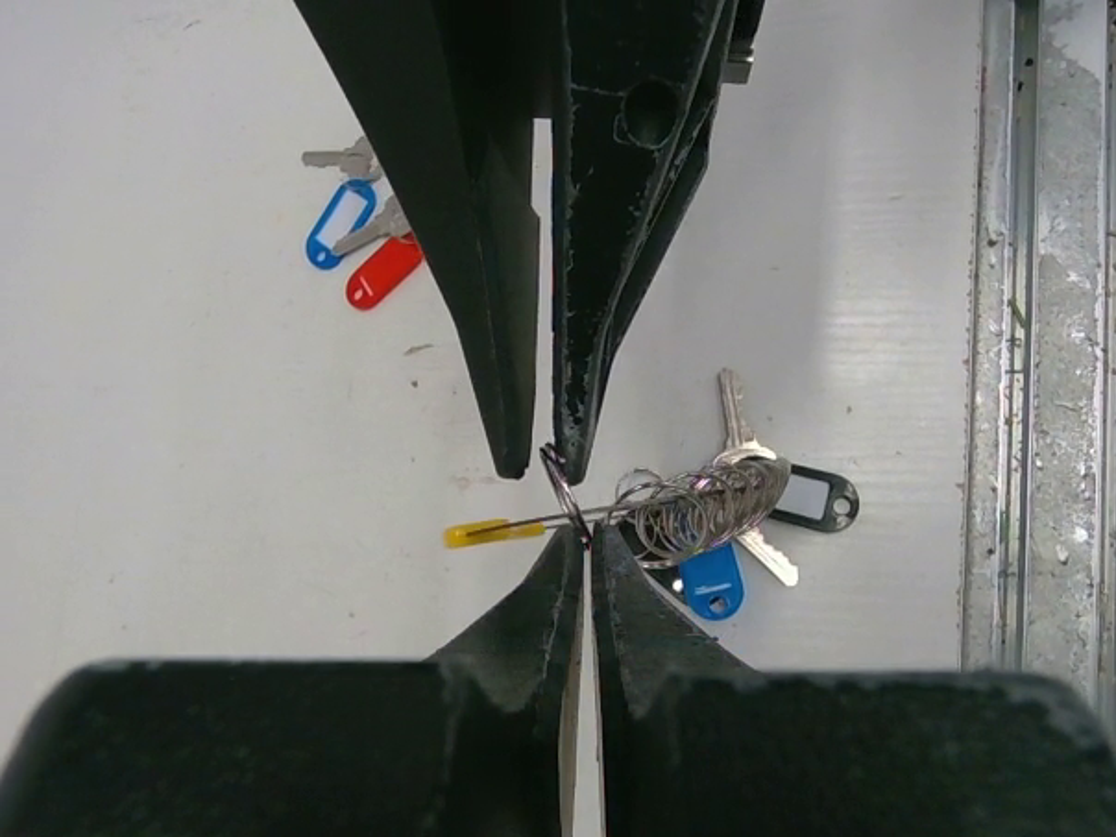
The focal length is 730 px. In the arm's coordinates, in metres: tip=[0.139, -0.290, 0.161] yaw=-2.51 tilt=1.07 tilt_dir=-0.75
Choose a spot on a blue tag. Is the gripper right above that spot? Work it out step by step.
Blue tag: at (712, 581)
Going straight down, the gripper lands at: (714, 554)
Error right in the image ≈ -0.001 m
Error up in the image ≈ -0.010 m
Image right, in the arm's axes = (cos(yaw), sin(yaw)) = (cos(-2.51), sin(-2.51)) = (-0.807, -0.590)
Image up, in the arm's axes = (-sin(yaw), cos(yaw)) = (0.590, -0.807)
Move = error right × image right + error up × image up = -0.001 × (-0.807, -0.590) + (-0.010) × (0.590, -0.807) = (-0.005, 0.009) m
New position = tip + move = (0.139, -0.290) + (-0.005, 0.009) = (0.134, -0.281) m
Distance to move = √((-0.005)² + 0.009²) = 0.010 m
Lined up (within 0.02 m)? 0.010 < 0.02, so yes
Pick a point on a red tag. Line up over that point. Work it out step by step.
Red tag: at (396, 257)
Going straight down, the gripper lands at: (714, 554)
Error right in the image ≈ -0.149 m
Error up in the image ≈ 0.141 m
Image right, in the arm's axes = (cos(yaw), sin(yaw)) = (cos(-2.51), sin(-2.51)) = (-0.807, -0.590)
Image up, in the arm's axes = (-sin(yaw), cos(yaw)) = (0.590, -0.807)
Move = error right × image right + error up × image up = -0.149 × (-0.807, -0.590) + 0.141 × (0.590, -0.807) = (0.203, -0.026) m
New position = tip + move = (0.139, -0.290) + (0.203, -0.026) = (0.342, -0.316) m
Distance to move = √(0.203² + (-0.026)²) = 0.205 m
Lined up before the move (within 0.02 m)? 0.205 ≥ 0.02, so no
